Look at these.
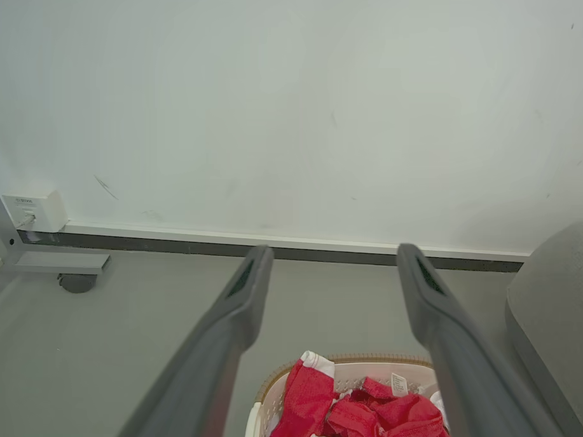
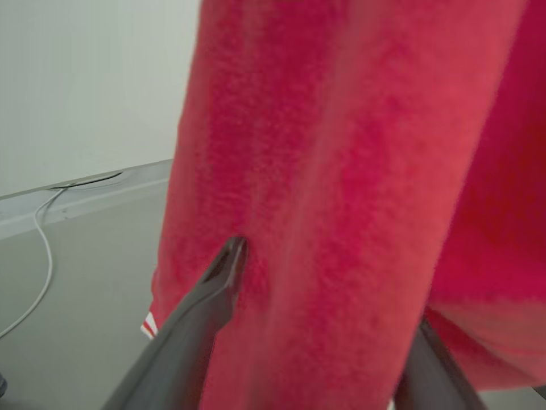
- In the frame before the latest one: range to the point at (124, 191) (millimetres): 730
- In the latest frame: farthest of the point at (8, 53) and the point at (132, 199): point at (132, 199)
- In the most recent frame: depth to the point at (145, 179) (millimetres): 756
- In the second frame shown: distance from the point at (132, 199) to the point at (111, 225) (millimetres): 102
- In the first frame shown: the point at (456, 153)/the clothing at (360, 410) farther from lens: point at (456, 153)
